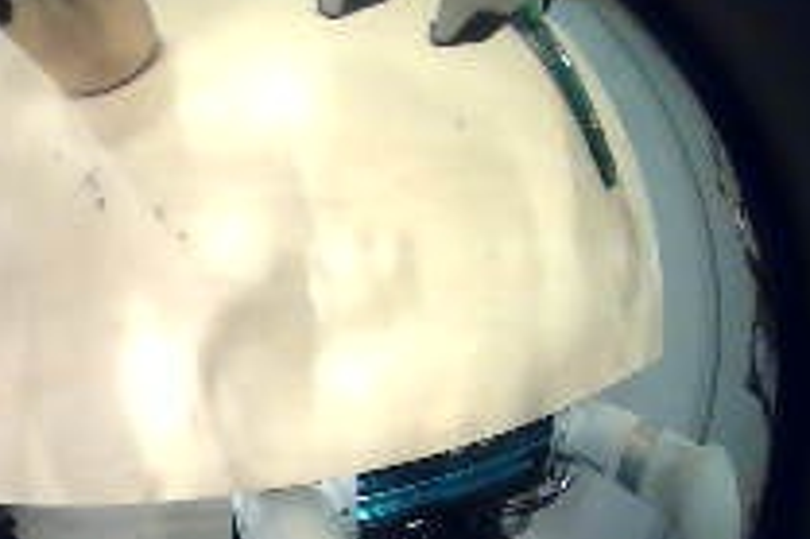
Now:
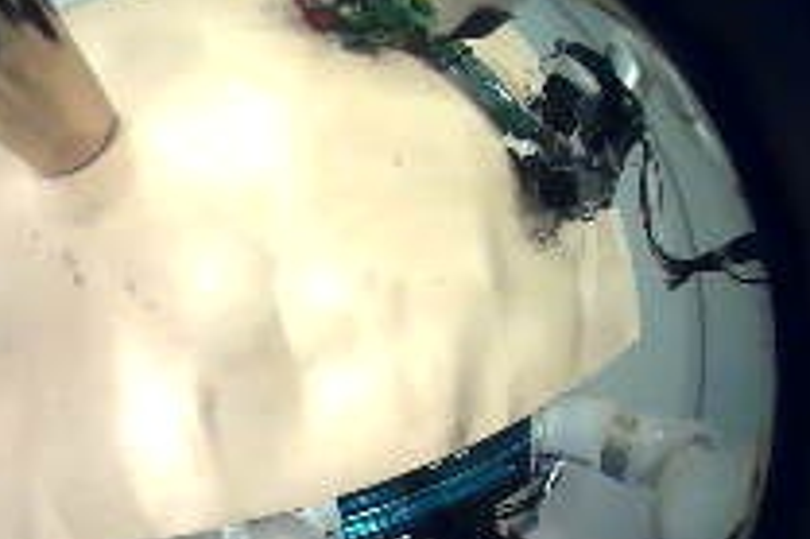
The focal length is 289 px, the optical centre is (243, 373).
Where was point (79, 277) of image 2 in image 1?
[101, 201]
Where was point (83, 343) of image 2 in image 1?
[96, 276]
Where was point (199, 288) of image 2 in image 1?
[232, 225]
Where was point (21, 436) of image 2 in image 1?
[20, 377]
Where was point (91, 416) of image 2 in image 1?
[97, 359]
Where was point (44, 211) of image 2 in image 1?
[71, 131]
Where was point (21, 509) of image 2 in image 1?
[17, 459]
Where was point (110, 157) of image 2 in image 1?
[146, 80]
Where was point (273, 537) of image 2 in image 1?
[282, 507]
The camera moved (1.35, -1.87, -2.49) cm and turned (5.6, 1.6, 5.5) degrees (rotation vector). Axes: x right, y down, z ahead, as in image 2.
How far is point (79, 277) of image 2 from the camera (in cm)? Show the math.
In image 1: (101, 201)
Lens distortion: too large to triangulate
Estimated depth ≈ 23.9 cm
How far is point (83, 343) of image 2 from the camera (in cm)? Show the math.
In image 1: (96, 276)
Lens distortion: too large to triangulate
Estimated depth ≈ 24.7 cm
